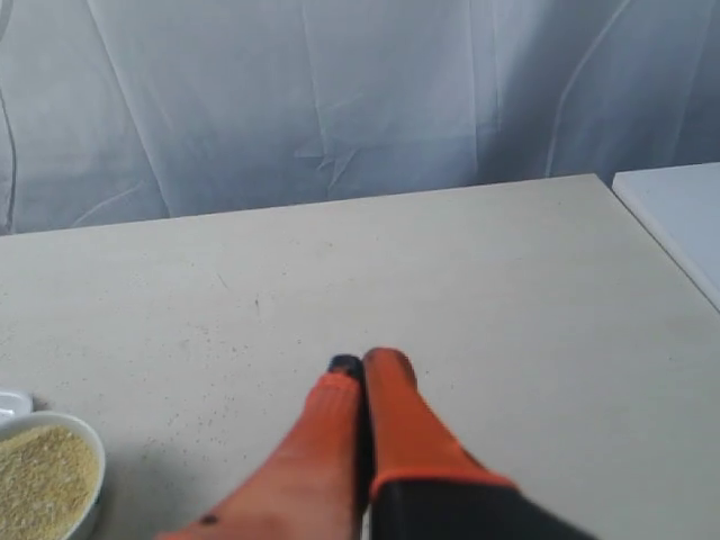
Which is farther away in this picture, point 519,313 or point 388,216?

Point 388,216.

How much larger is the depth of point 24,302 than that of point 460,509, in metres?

0.545 meters.

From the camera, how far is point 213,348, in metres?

0.539 meters.

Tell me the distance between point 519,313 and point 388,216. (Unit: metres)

0.215 meters.

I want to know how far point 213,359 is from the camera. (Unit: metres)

0.528 meters.

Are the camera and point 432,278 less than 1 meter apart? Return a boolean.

True

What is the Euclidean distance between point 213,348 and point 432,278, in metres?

0.237 meters.

